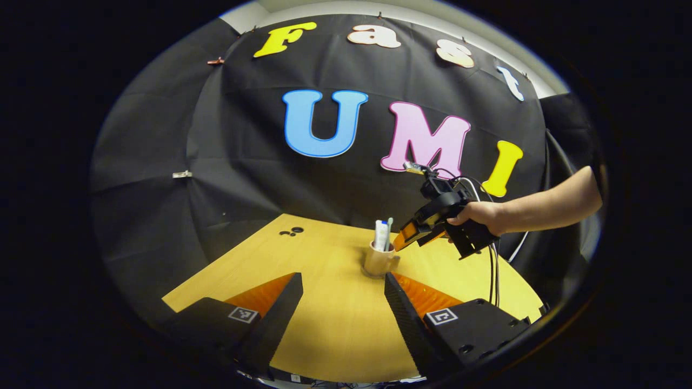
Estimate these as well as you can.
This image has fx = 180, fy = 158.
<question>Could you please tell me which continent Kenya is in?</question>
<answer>Kenya is in Africa.</answer>
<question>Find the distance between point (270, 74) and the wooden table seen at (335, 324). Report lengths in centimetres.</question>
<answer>97.2 cm</answer>
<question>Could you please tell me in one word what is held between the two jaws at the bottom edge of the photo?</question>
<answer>Nothing</answer>
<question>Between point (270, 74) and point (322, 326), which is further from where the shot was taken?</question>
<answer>Point (270, 74)</answer>
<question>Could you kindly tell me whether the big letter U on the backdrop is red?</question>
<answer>No, the big letter U is blue.</answer>
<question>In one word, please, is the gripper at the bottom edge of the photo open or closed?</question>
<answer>Open</answer>
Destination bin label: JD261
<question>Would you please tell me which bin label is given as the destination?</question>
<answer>The destination bin label is JD261.</answer>
